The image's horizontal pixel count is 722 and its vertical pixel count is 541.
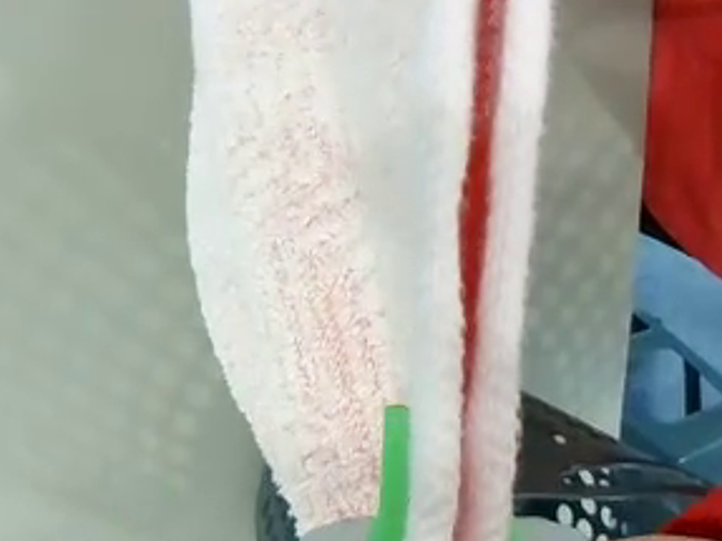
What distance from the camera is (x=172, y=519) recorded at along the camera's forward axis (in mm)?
544

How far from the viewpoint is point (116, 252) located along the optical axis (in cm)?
49.2

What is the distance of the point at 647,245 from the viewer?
5.458 feet

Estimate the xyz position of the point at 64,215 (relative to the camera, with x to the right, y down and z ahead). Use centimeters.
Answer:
(-16.2, -2.9, 47.7)

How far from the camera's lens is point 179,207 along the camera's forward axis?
1.627ft

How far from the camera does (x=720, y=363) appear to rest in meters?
1.82

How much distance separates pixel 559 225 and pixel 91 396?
0.31 meters

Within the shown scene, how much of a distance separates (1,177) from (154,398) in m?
0.15

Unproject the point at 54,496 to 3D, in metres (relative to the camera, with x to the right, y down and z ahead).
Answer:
(-0.185, 0.137, 0.517)

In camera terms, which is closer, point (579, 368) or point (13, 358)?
point (13, 358)

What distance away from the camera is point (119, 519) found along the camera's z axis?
1.752 feet

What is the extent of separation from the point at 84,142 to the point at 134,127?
1.12 inches

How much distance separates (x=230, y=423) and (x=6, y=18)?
0.875 ft

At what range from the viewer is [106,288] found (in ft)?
1.63

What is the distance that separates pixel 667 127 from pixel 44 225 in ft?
1.29

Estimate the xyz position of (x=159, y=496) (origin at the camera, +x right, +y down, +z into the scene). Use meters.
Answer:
(-0.124, 0.139, 0.538)

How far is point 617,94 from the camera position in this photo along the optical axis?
22.05 inches

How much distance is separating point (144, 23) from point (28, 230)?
0.419 ft

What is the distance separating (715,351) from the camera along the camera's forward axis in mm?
1805
